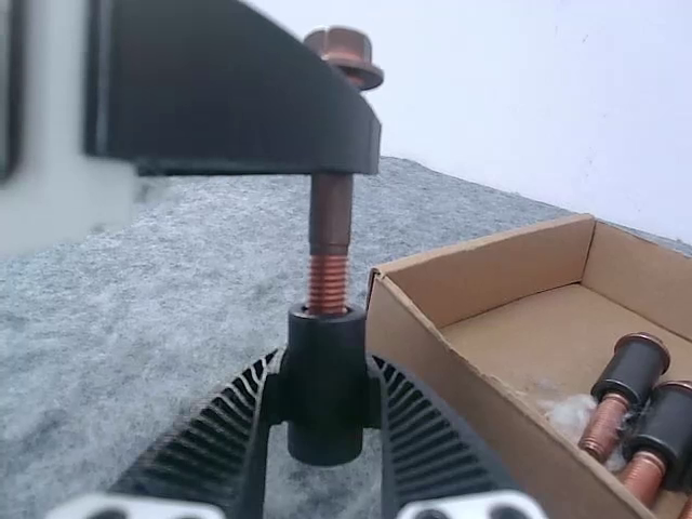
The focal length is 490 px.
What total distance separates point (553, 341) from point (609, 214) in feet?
0.751

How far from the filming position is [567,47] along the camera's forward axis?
15.71 inches

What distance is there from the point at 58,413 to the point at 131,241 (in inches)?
5.68

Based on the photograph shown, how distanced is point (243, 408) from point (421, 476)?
3.9 cm

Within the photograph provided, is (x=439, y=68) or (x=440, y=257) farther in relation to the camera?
(x=439, y=68)

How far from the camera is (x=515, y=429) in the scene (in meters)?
0.148

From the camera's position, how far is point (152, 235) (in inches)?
12.09

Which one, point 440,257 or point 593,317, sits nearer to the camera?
point 440,257

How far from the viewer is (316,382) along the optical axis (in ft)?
0.370

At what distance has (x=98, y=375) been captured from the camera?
188 mm

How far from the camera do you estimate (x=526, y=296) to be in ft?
0.925

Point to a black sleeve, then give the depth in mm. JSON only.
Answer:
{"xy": [323, 344], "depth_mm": 111}

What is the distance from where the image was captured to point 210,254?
0.963ft

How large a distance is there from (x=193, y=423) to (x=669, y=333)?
25.1cm

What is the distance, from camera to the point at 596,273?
286mm

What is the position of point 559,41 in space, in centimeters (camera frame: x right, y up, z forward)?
(16.7, 17.9, 40.1)

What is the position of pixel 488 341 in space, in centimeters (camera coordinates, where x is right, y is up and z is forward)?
(6.5, -4.0, 24.0)

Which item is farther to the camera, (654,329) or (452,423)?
(654,329)
